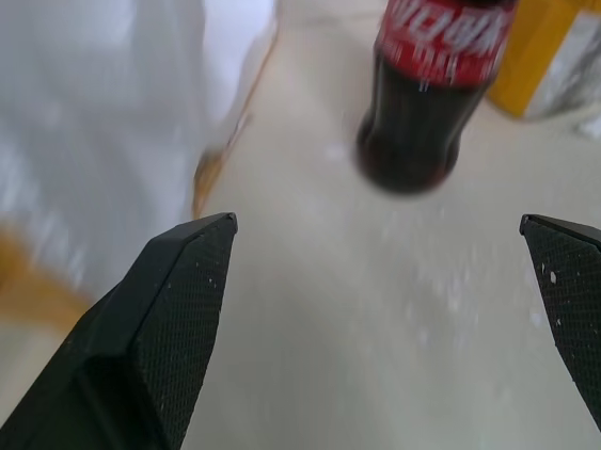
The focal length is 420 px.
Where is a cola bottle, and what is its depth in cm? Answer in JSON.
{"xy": [442, 38], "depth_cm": 15.9}
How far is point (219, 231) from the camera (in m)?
0.093
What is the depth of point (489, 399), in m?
0.173
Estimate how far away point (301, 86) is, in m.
0.283
